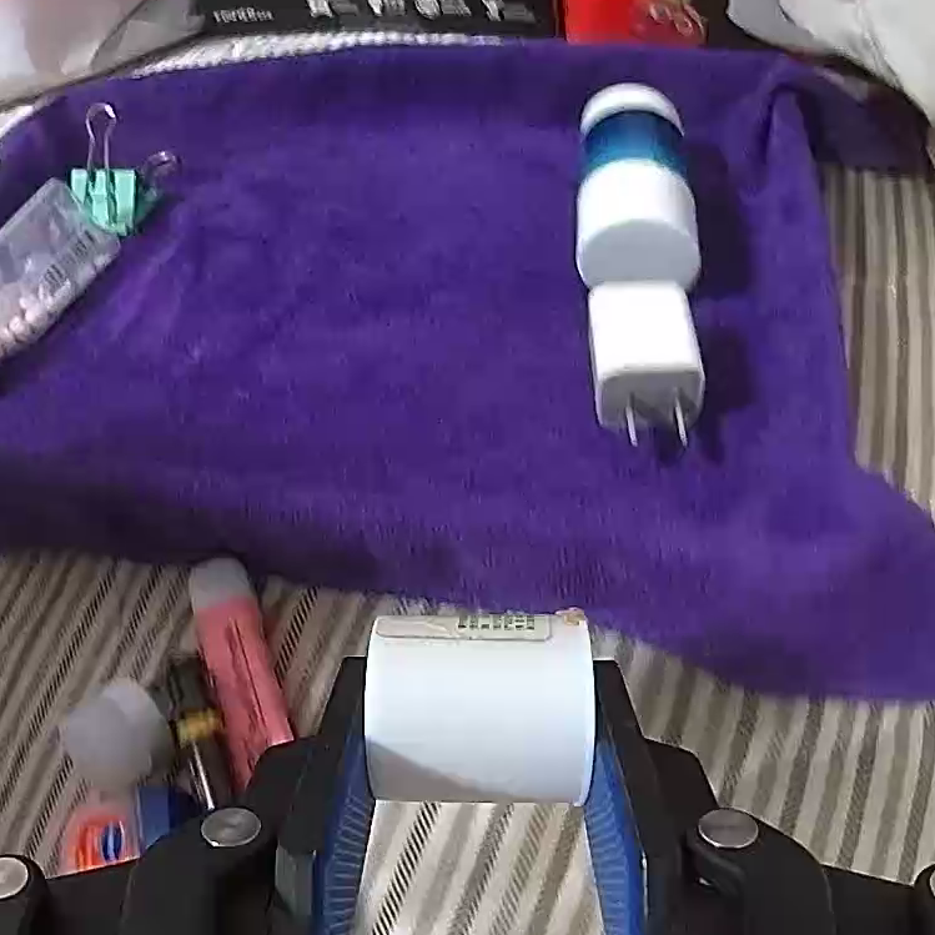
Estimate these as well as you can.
**Compared with 2 cm, is the white roll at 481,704 narrower? Reply YES or NO.**
NO

**Quick one: in the image, is the purple towel at 328,372 right of the white roll or left of it?**
left

**Given that the pink tube won't move, must the white roll go left or right to reach it?**
left

**In this wrist-camera image, is the white roll farther from the camera than the purple towel at 328,372 or closer to it?**
closer

**Along the camera's depth axis, is the white roll closer or farther than the pink tube?**
closer

**Looking from the pink tube in the image, is the purple towel at 328,372 up or down?**
up

**What vertical direction in the picture is the purple towel at 328,372 from the white roll, up or down?**
up

